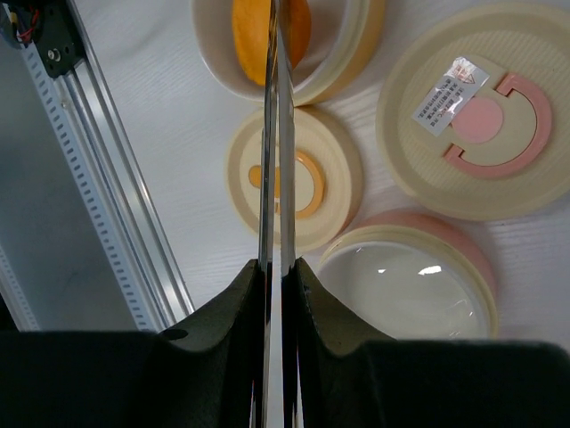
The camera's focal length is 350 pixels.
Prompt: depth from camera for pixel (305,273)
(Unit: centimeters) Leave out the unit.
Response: 12.1

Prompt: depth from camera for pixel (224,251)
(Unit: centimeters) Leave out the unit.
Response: 35.0

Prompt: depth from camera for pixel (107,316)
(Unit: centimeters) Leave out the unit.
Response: 51.7

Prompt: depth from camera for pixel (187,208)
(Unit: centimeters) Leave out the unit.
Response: 36.0

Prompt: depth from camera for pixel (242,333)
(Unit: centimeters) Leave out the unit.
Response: 7.4

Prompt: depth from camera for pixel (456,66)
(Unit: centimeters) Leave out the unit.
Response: 18.7

